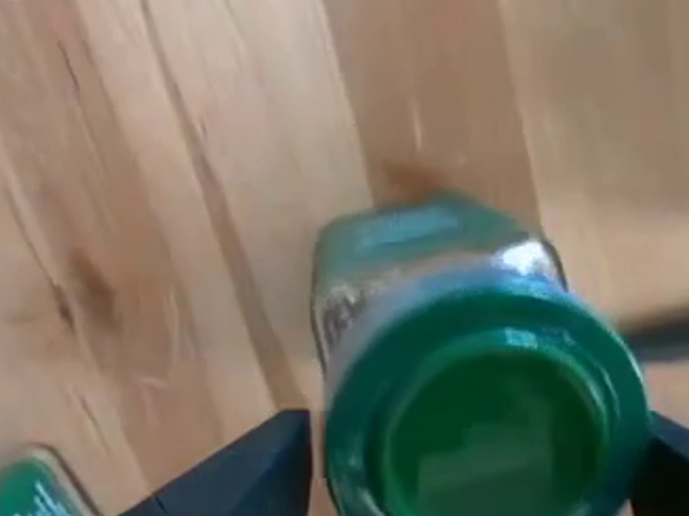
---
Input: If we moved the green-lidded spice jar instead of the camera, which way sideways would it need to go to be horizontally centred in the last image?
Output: Left
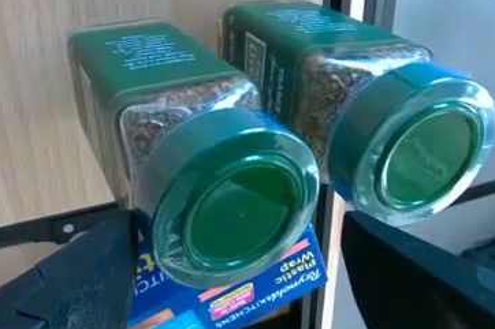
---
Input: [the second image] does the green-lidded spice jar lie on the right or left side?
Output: Right
